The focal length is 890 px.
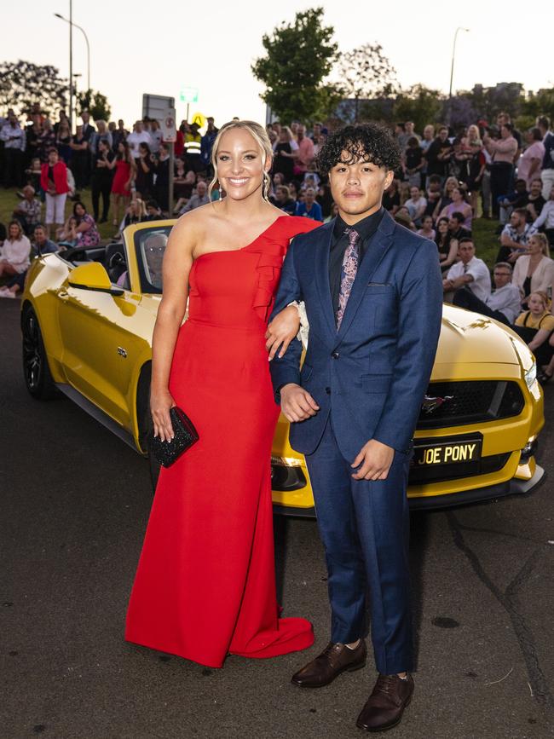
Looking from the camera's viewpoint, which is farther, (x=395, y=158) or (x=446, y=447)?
(x=446, y=447)

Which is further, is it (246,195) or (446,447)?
(446,447)

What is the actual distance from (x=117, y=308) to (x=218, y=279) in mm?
2520

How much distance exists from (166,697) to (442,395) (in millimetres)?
2093

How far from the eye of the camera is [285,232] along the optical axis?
329 cm

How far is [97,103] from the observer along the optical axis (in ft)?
254

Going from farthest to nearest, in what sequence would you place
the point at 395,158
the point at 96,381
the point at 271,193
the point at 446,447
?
1. the point at 271,193
2. the point at 96,381
3. the point at 446,447
4. the point at 395,158

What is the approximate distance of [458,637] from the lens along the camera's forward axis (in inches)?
144

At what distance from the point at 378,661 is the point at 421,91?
56671mm

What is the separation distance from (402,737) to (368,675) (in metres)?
0.41

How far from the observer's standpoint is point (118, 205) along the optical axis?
817 inches

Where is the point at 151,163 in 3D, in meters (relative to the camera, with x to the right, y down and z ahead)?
(-2.79, -4.57, 19.80)

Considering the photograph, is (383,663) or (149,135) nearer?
(383,663)

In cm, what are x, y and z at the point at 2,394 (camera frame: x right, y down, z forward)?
(-234, 21, 762)

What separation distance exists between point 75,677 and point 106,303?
3006mm

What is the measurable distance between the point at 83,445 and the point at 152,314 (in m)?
1.53

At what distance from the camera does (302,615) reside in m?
3.83

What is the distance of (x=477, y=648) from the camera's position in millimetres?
3568

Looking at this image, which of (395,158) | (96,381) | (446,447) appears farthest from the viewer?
(96,381)

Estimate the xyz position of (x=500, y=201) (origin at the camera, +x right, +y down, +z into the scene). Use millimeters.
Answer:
(4260, -3197, 17000)

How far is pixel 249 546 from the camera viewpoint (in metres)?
3.35

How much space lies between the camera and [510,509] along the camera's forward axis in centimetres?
524

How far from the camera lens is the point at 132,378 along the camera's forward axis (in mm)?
5109
